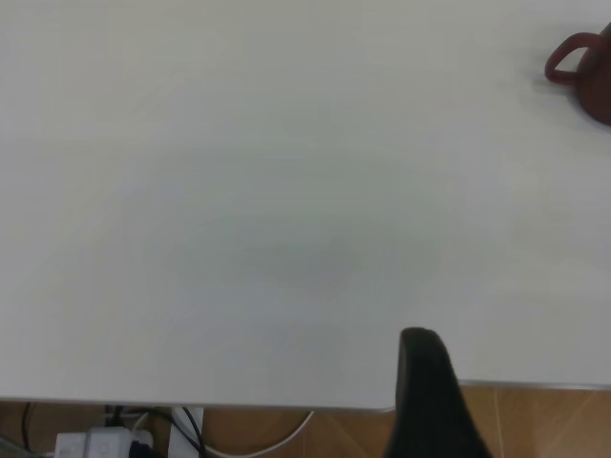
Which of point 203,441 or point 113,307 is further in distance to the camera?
point 203,441

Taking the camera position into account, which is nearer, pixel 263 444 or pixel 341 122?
pixel 341 122

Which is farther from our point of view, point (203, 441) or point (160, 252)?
point (203, 441)

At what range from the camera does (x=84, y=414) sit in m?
1.684

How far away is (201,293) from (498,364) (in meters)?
0.251

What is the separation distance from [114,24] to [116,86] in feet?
0.261

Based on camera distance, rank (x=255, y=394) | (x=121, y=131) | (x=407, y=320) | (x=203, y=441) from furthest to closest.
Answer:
(x=203, y=441) → (x=121, y=131) → (x=407, y=320) → (x=255, y=394)

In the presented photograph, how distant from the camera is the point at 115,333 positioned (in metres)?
0.474

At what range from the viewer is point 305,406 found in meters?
0.460

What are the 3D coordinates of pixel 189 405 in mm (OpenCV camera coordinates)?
(-95, 132, 458)

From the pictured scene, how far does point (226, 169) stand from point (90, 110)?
0.146m

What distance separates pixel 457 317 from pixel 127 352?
272 millimetres

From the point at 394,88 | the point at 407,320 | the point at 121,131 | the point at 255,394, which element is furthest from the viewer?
the point at 394,88

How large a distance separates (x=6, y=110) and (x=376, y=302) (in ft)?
1.282

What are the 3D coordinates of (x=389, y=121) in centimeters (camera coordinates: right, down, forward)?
(7.6, -11.2, 57.4)

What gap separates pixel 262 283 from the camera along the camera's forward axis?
498mm

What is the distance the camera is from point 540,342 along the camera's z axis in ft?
1.602

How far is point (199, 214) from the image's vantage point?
52.2 centimetres

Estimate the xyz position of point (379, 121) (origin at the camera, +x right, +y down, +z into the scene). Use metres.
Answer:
(0.066, -0.112, 0.573)

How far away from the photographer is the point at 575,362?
0.483 meters

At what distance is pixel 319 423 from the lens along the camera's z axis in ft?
5.236

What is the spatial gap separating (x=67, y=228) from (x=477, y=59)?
0.434 metres

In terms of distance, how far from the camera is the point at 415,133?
0.569m
